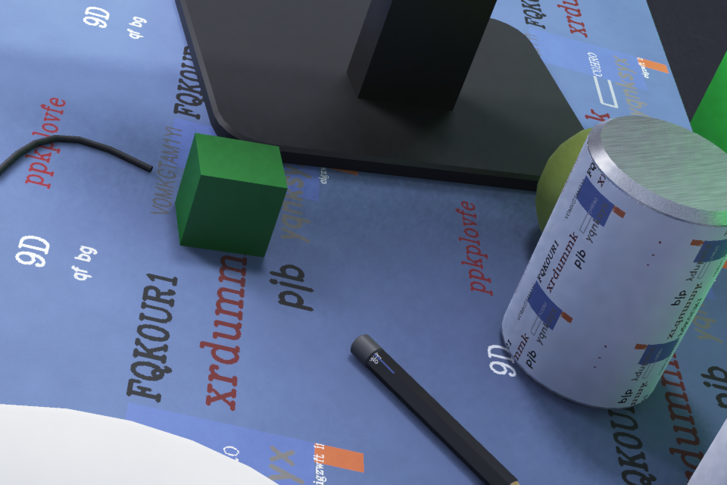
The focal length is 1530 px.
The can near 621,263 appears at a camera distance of sixty-two centimetres.
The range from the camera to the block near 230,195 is sixty-six centimetres.
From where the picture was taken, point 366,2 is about eighty-nine centimetres away.
